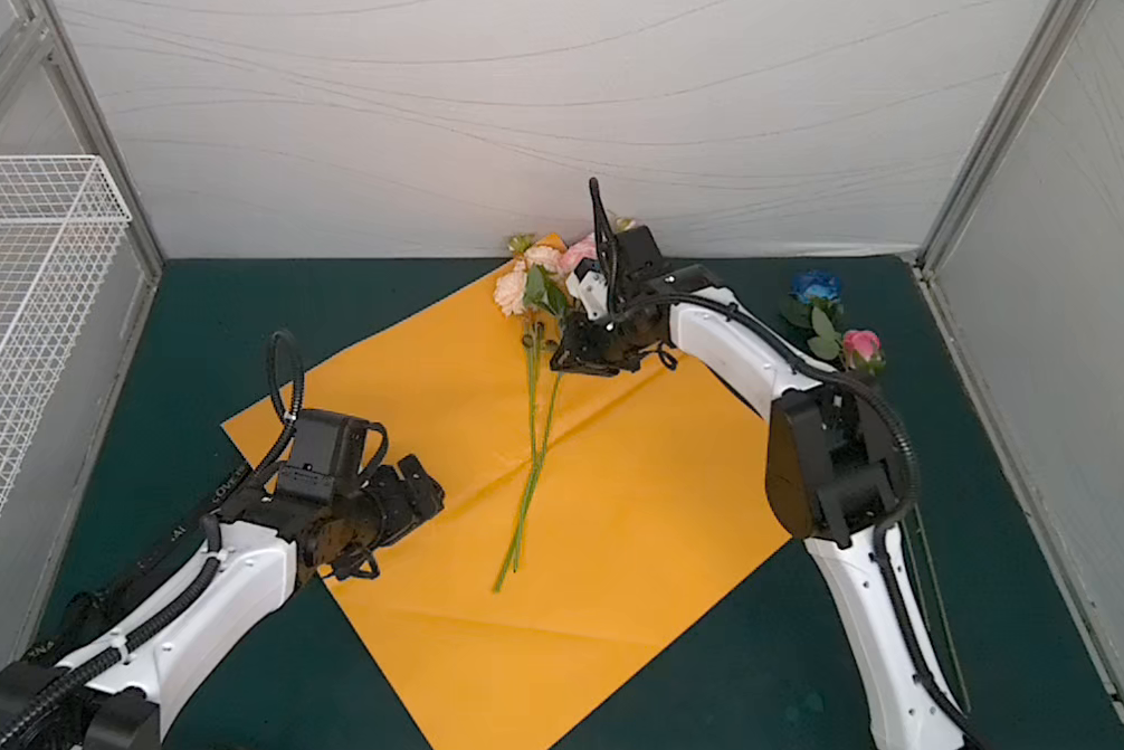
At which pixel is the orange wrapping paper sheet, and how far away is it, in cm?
(581, 515), 103.3 cm
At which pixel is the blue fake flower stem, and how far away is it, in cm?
(815, 306), 114.7 cm
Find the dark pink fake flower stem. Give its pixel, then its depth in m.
(864, 349), 1.087 m
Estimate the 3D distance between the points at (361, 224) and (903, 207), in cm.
80.4
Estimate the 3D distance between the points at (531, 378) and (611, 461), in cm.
15.4
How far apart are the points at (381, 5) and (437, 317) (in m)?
0.422
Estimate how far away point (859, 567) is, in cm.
67.0
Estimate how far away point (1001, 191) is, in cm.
112.5
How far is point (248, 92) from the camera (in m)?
1.040
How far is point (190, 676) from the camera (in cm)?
49.4
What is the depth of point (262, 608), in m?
0.580
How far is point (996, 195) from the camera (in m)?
1.127
